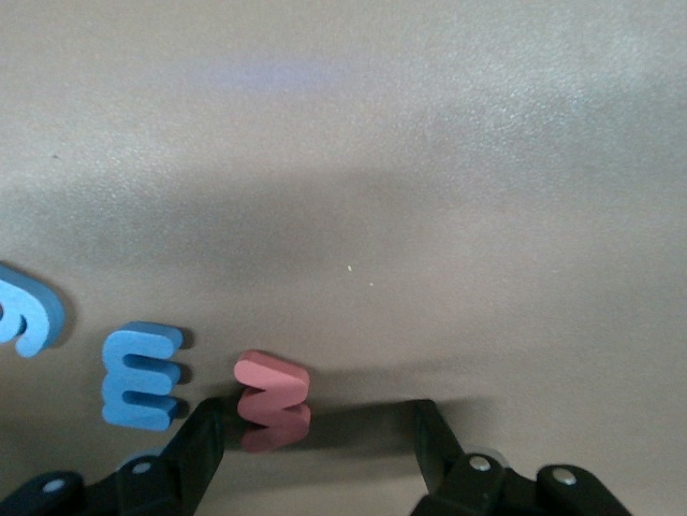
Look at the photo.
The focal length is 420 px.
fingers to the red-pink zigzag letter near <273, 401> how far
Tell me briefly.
approx 1.2 inches
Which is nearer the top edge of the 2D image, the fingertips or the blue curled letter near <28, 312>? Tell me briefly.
The blue curled letter near <28, 312> is nearer the top of the 2D image than the fingertips.
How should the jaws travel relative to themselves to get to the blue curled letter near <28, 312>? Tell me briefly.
Approximately 3.7 inches left, 1.8 inches up and 0.9 inches back.
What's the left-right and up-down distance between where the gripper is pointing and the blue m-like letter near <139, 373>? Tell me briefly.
2.3 inches left and 0.9 inches up, then it's aligned.
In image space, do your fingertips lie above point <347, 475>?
Yes.
